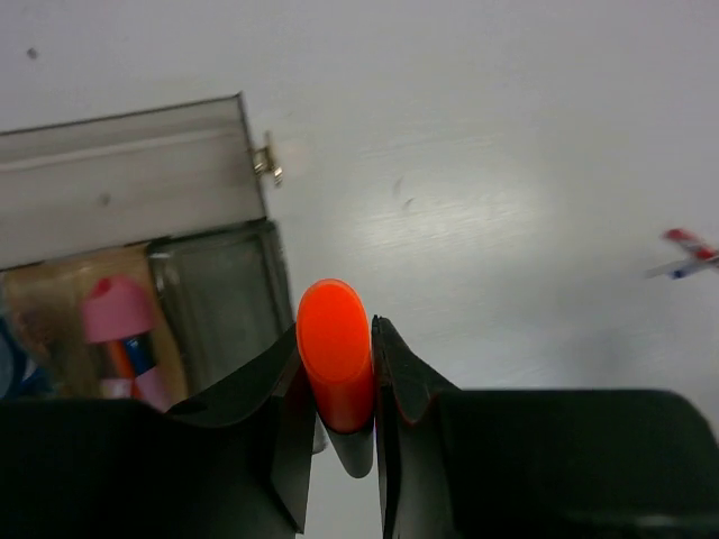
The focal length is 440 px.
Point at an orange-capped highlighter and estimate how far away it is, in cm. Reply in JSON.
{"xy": [333, 376], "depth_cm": 10.3}
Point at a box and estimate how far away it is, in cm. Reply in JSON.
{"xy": [219, 294], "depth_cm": 33.3}
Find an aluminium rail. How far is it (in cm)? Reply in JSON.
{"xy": [124, 163], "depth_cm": 31.3}
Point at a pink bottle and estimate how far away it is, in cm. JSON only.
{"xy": [117, 312], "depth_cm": 28.2}
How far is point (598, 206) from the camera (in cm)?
39.9
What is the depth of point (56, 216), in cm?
30.6
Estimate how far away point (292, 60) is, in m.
0.333
